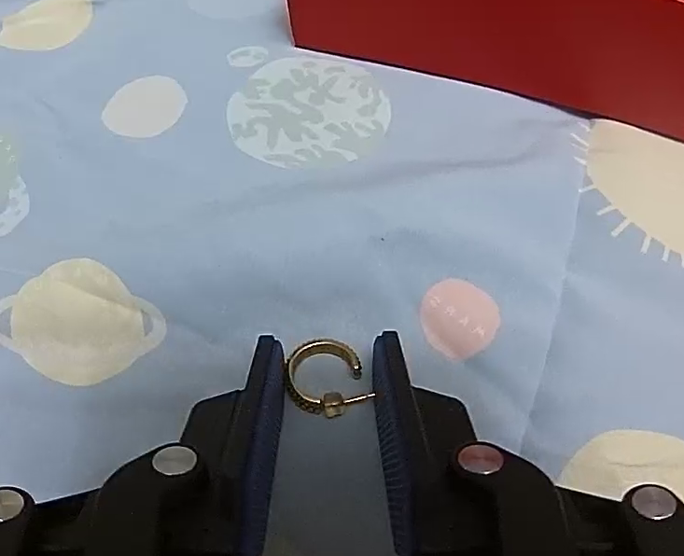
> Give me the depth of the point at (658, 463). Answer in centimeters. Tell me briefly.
11.4 cm.
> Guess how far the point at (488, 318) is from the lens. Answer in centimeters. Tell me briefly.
Looks like 13.6 cm.
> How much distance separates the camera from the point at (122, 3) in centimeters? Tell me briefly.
About 21.2 cm from the camera.
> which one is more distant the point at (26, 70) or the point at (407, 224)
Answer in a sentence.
I think the point at (26, 70).
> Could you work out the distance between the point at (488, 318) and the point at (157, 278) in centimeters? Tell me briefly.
About 8.3 cm apart.
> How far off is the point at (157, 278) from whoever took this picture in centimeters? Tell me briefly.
Approximately 14.3 cm.
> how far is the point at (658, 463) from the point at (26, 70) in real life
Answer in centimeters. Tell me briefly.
Around 24.5 cm.
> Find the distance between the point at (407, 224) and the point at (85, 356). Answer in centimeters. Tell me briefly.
Around 8.9 cm, point to point.
